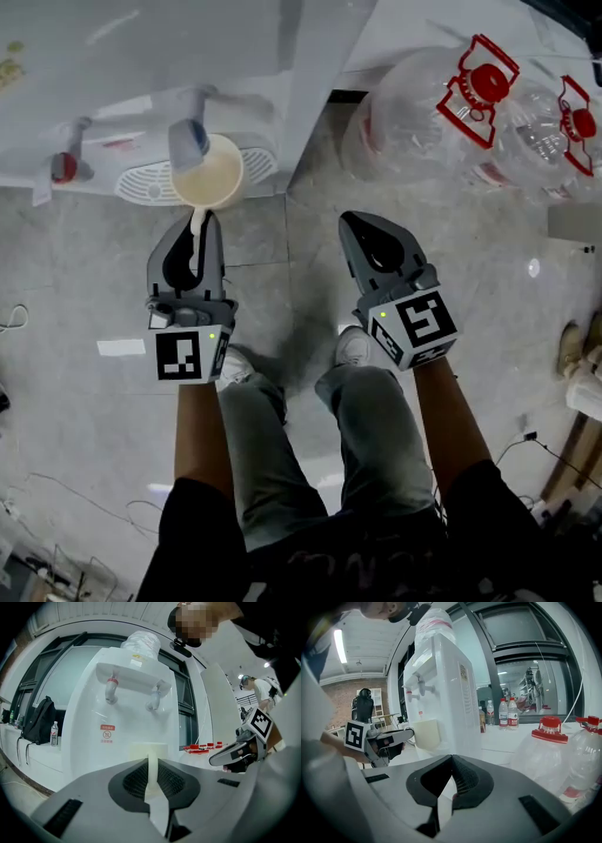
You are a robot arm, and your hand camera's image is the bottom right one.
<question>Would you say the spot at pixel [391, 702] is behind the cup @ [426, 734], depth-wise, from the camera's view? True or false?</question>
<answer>True</answer>
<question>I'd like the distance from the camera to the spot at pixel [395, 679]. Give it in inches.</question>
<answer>74.6</answer>
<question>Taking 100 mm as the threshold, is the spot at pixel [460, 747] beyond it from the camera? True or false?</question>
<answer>True</answer>
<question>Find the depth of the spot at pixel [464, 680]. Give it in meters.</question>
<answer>0.260</answer>
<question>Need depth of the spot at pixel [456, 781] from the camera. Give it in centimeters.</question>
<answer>8.6</answer>
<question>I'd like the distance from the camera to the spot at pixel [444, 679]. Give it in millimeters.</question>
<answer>171</answer>
